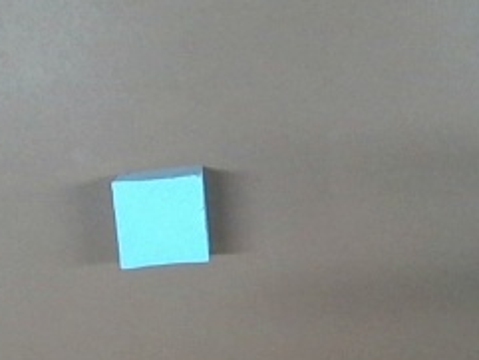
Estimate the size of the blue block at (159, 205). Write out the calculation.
Physical size ≈ 6.1 cm
Opposite edges: (157, 172), (165, 263)
Apparent size = sqrt((165 - 157)^2 + (263 - 172)^2) = 91 px
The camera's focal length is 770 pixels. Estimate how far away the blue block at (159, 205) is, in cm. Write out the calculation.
Depth = focal length * physical size / apparent size = 770 * 6.1 / 91 = 51.6 cm
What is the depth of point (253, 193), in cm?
56.8
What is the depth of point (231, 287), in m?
0.583
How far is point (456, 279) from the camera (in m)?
0.579
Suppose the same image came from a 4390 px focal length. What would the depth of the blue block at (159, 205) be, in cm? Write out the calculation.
Depth = focal length * physical size / apparent size = 4390 * 6.1 / 91 = 294.3 cm
